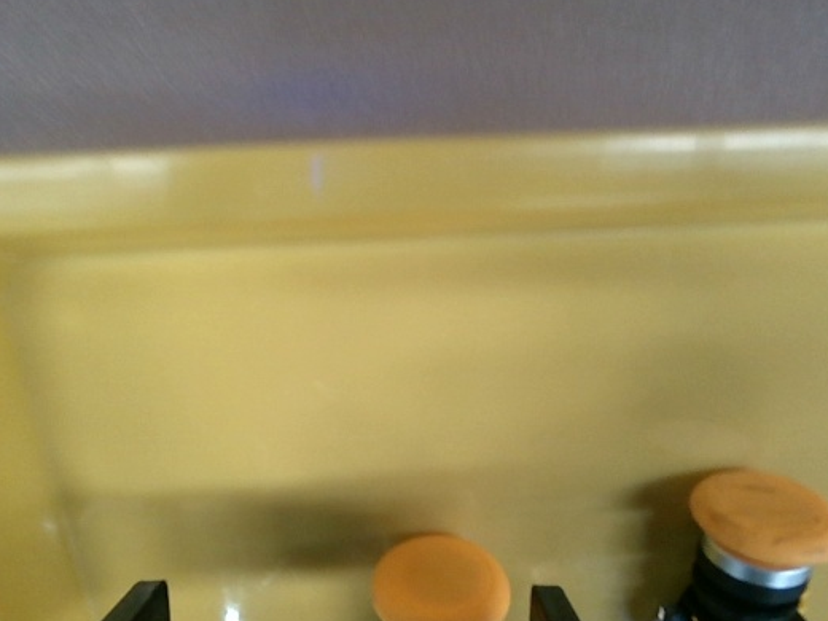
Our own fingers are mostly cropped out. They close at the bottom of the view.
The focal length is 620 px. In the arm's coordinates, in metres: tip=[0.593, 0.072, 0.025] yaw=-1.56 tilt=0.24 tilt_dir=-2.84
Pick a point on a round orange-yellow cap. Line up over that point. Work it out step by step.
Round orange-yellow cap: at (438, 591)
Spot straight below the gripper: (355, 542)
Error right in the picture: about 0.022 m
Error up in the picture: about -0.001 m
Picture right, in the arm's axes = (cos(yaw), sin(yaw)) = (cos(-1.56), sin(-1.56)) = (0.011, -1.000)
Picture up, in the arm's axes = (-sin(yaw), cos(yaw)) = (1.000, 0.011)
Move = error right * picture right + error up * picture up = 0.022 * (0.011, -1.000) + (-0.001) * (1.000, 0.011) = (-0.001, -0.022) m
Target = tip + move = (0.593, 0.072) + (-0.001, -0.022) = (0.592, 0.050) m
Length of the move = sqrt((-0.001)^2 + (-0.022)^2) = 0.022 m
Lined up before moving (within 0.02 m)? 0.022 >= 0.02, so no
